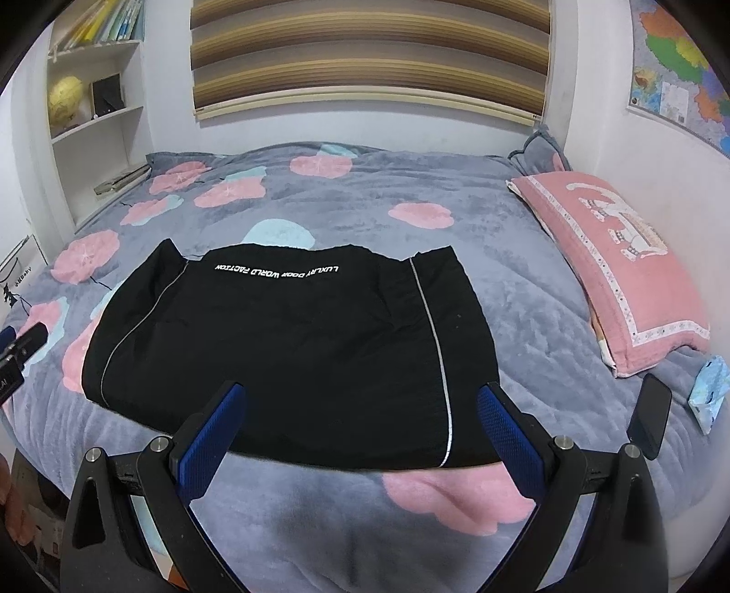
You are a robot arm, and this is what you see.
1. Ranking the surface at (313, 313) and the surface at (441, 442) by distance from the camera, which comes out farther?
The surface at (313, 313).
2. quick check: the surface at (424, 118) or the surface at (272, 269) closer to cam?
The surface at (272, 269).
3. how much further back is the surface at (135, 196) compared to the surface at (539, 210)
Approx. 17.8 cm.
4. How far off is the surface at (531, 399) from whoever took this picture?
Approx. 30.3 cm.
